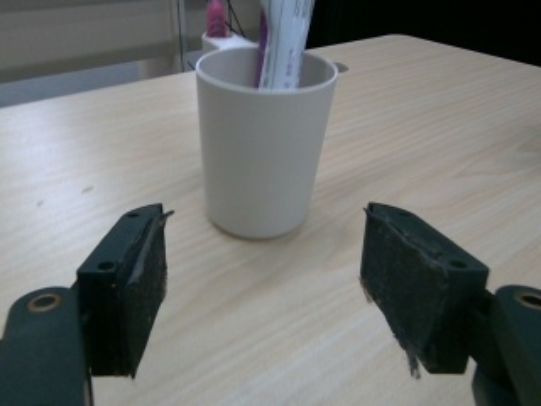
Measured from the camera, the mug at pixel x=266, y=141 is 18.2 cm away.
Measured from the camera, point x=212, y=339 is 16.4 cm away.
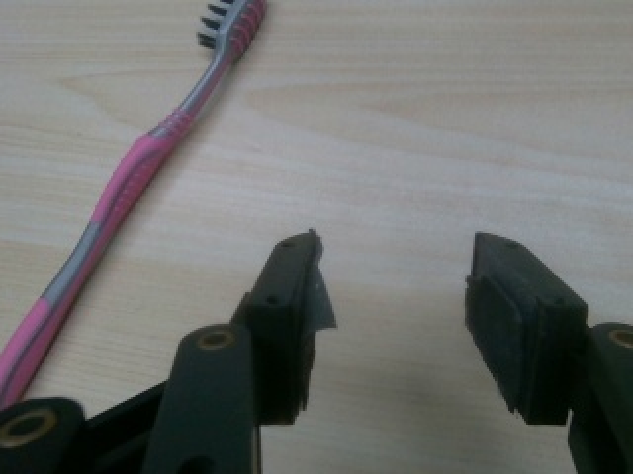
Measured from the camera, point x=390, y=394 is 12.9 cm away.
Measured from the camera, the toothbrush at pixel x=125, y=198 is 16.1 cm away.
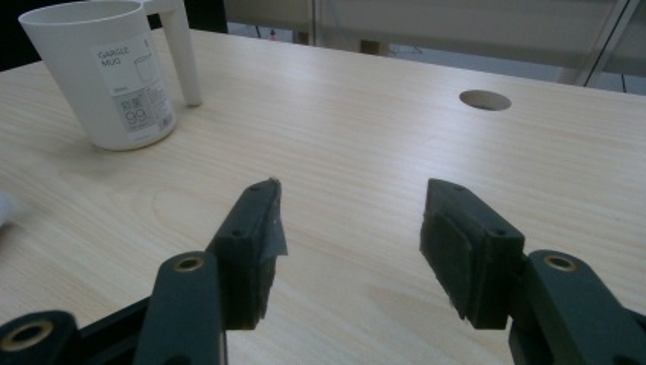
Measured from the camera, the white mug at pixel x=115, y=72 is 22.4 cm away.
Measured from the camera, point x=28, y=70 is 39.6 cm away.
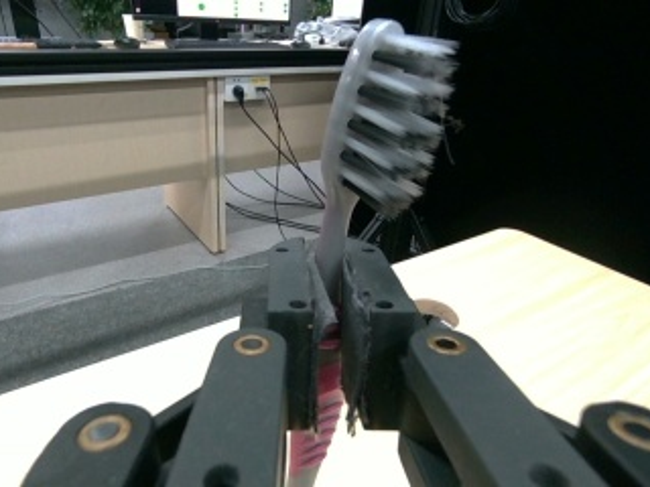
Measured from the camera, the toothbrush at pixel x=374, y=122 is 8.5 cm away.
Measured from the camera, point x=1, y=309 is 129.6 cm away.
